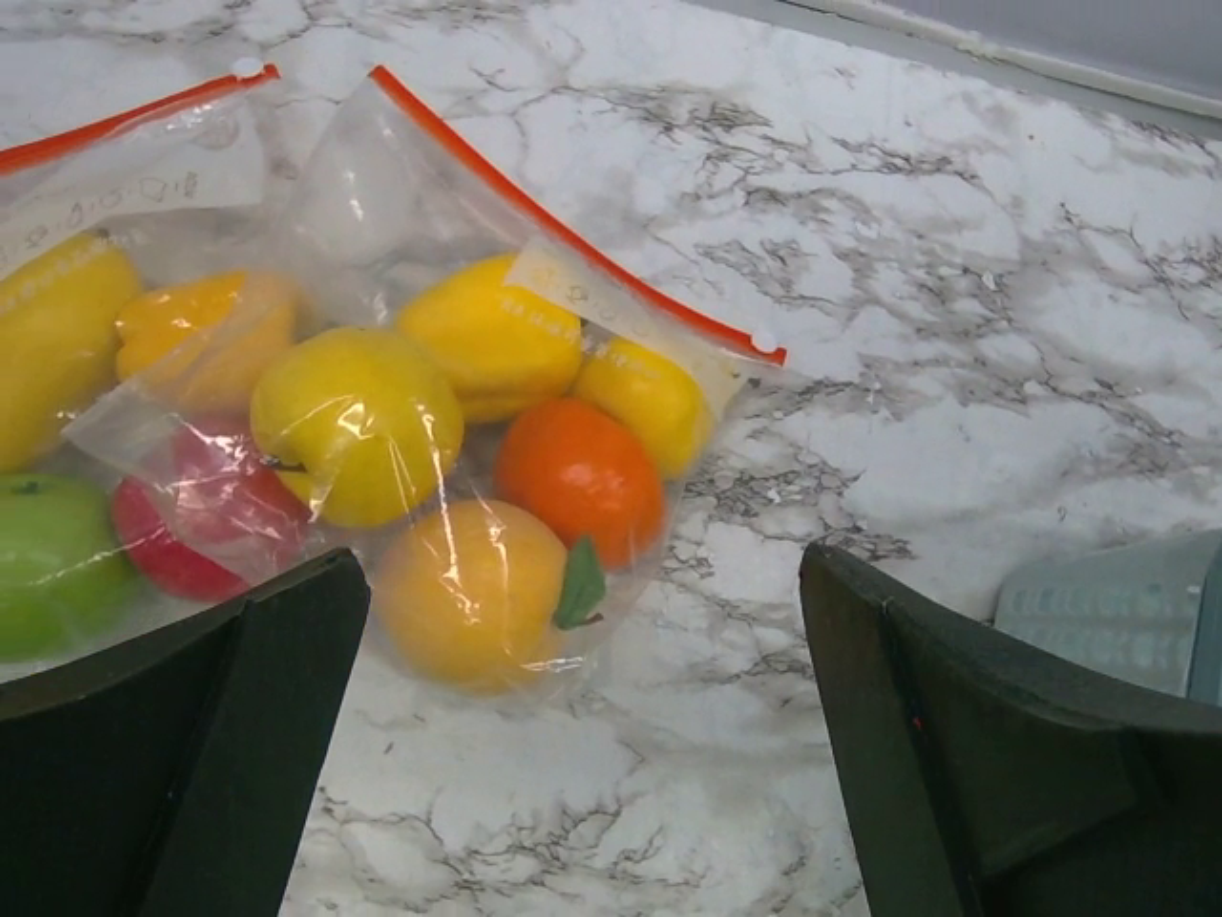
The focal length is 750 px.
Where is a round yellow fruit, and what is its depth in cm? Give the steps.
Pixel: (625, 381)
Edge pixels: (597, 351), (702, 449)
Size in the image = √((702 - 597)² + (449 - 351)²) = 144 px
Actual size ≈ 7.0 cm
Depth = focal length × actual size / size in the image = 750 × 7.0 / 144 = 36.5 cm
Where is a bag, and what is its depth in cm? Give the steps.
Pixel: (489, 415)
Edge pixels: (264, 283), (657, 561)
Size in the image = √((657 - 264)² + (561 - 283)²) = 481 px
Actual size ≈ 22.2 cm
Depth = focal length × actual size / size in the image = 750 × 22.2 / 481 = 34.6 cm
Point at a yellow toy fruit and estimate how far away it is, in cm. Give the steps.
Pixel: (506, 348)
Edge pixels: (450, 275), (545, 398)
Size in the image = √((545 - 450)² + (398 - 275)²) = 155 px
Actual size ≈ 7.0 cm
Depth = focal length × actual size / size in the image = 750 × 7.0 / 155 = 33.9 cm
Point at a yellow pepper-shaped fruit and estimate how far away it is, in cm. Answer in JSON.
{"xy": [197, 363], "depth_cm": 31.7}
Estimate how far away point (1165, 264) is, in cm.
49.8
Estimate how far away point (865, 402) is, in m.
0.443
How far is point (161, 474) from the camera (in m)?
0.301
